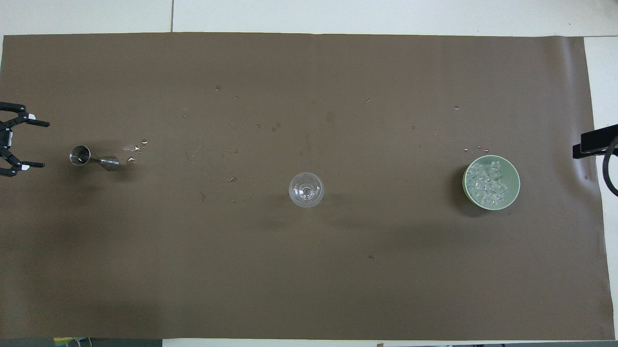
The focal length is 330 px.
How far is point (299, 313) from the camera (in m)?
0.818
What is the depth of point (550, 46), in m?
0.887
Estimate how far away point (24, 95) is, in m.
0.886
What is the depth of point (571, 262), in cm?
83.8
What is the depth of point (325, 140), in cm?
87.2
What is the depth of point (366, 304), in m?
0.817
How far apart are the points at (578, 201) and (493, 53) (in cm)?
44.2
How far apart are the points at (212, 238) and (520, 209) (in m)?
0.789
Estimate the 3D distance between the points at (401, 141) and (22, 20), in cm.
109.5
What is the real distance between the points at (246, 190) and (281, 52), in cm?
38.2
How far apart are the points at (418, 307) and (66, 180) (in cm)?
95.2
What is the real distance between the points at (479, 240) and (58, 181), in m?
1.089
